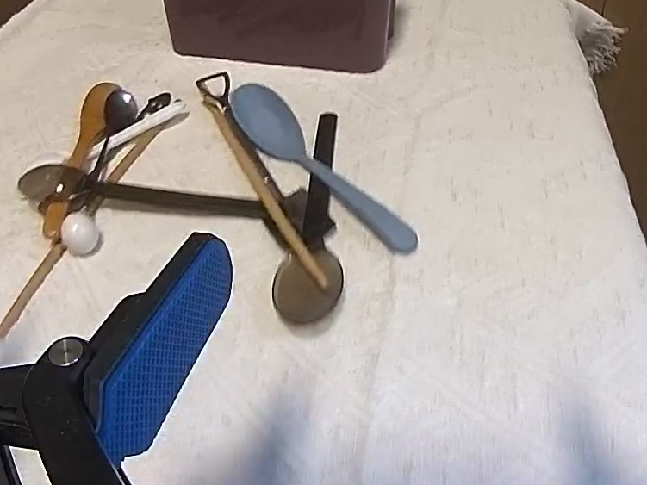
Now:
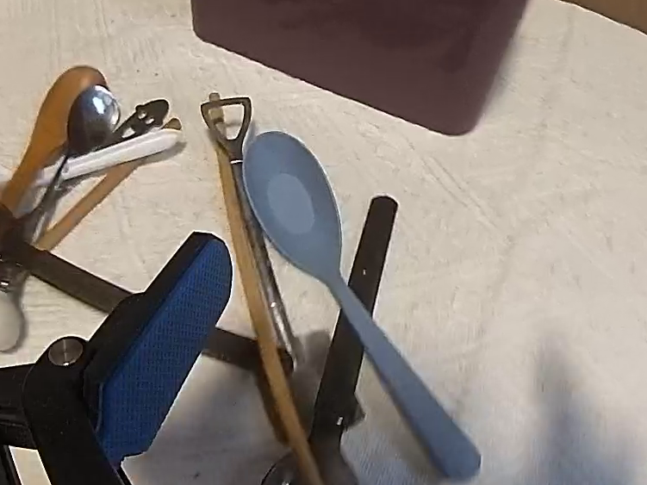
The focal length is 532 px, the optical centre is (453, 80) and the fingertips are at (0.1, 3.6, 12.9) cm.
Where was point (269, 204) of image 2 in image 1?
[253, 127]
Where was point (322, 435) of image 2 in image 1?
[312, 239]
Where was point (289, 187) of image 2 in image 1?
[264, 116]
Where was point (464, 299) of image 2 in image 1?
[391, 156]
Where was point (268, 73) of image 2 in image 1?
[234, 64]
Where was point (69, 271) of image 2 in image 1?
[131, 190]
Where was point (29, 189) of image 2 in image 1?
[86, 159]
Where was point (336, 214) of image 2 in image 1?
[298, 124]
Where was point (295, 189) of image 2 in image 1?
[269, 117]
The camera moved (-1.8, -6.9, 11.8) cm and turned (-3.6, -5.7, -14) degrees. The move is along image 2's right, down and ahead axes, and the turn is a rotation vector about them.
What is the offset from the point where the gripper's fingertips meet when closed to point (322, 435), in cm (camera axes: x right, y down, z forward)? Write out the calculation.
Match in image 1: (312, 239)
Lens distortion: too large to triangulate
Depth by eye ~ 13.9 cm
Right of the camera ~ -4.2 cm
Down from the camera ~ 11.4 cm
Offset = (right, down, depth) - fingertips = (-4.2, 11.4, 13.9) - (0.1, 3.6, 12.9) = (-4.3, 7.8, 1.0) cm
Is that point where the fingertips would close? no
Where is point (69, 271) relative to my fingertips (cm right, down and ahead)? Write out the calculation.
Match in image 1: (131, 190)
Lens distortion: too large to triangulate
Depth by eye ~ 14.9 cm
Right of the camera ~ -14.2 cm
Down from the camera ~ 7.1 cm
Offset = (right, down, depth) - fingertips = (-14.2, 7.1, 14.9) - (0.1, 3.6, 12.9) = (-14.3, 3.5, 2.0) cm
Is that point where the fingertips would close? no
